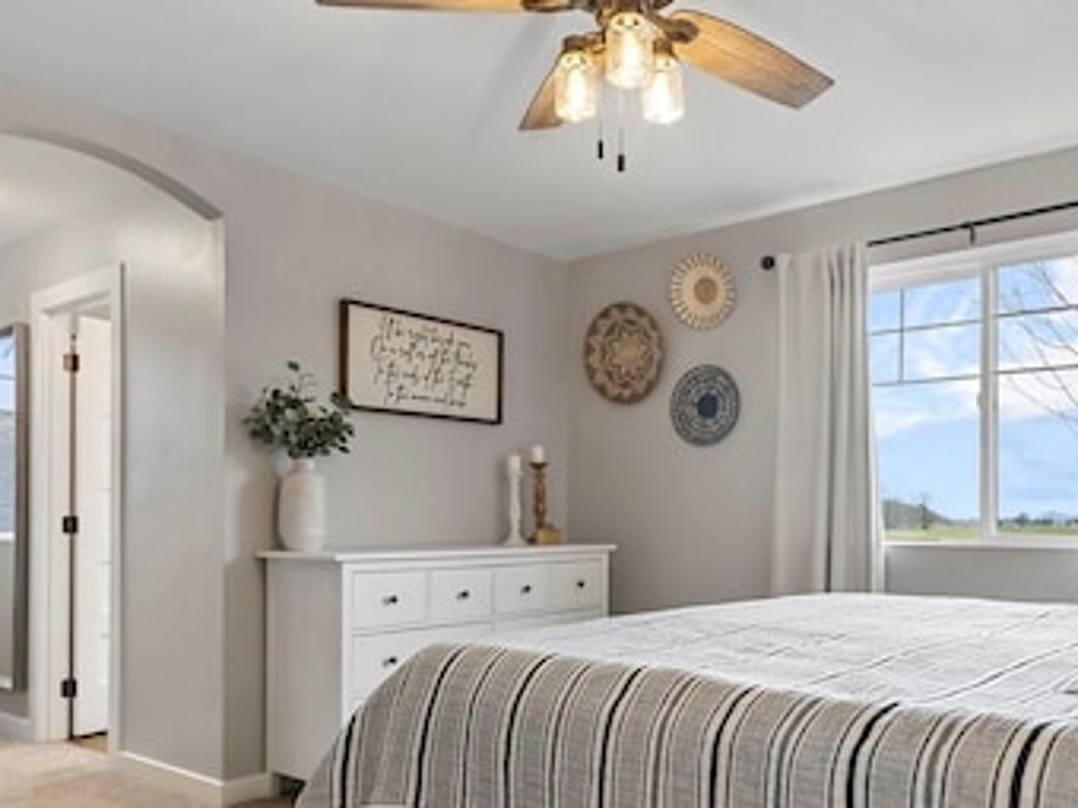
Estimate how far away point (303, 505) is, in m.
3.506
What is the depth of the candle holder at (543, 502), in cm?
452.3
